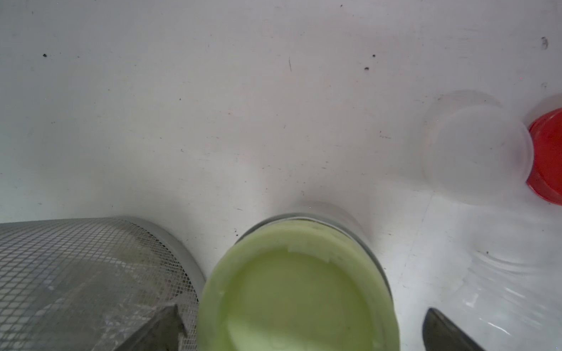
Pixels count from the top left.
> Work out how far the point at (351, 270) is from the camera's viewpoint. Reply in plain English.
8.5 centimetres or so.
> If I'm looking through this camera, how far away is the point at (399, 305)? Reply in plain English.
The camera is 17.9 centimetres from the point at (399, 305).
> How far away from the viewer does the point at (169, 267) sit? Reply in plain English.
19.3 centimetres from the camera.
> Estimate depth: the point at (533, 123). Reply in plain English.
The point at (533, 123) sits about 16.1 centimetres away.
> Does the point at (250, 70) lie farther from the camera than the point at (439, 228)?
Yes.
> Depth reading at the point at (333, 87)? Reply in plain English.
It's about 19.8 centimetres away.
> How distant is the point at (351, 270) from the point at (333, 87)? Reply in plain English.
Close to 15.2 centimetres.
